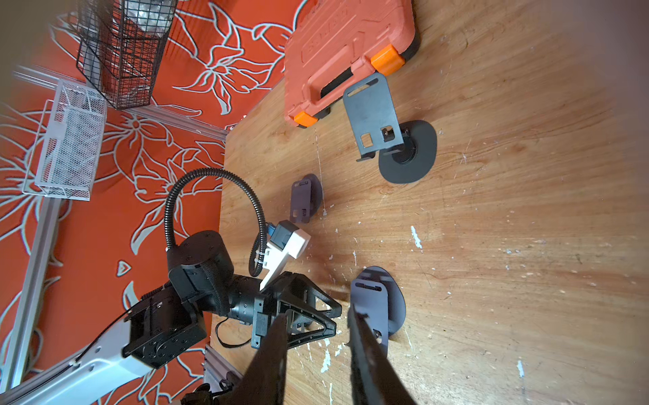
Operator: Is the dark grey stand at (372, 112) sitting left or right of the fingertips?
Robot: The dark grey stand at (372, 112)? right.
Operator: What is the depth gap between the gripper fingertips and the dark grey stand at (372, 112), along the approach direction only in m?
Robot: About 0.210 m.
Operator: how much up/down does the arm need to go, in the gripper's frame, to face the dark grey stand at (372, 112) straight on
Report lengths in m.
Robot: Estimate: 0.053 m up.
Operator: What is the remaining forward travel for the fingers to reach the black folded stand at (303, 198) in m?
Robot: 0.334 m more.
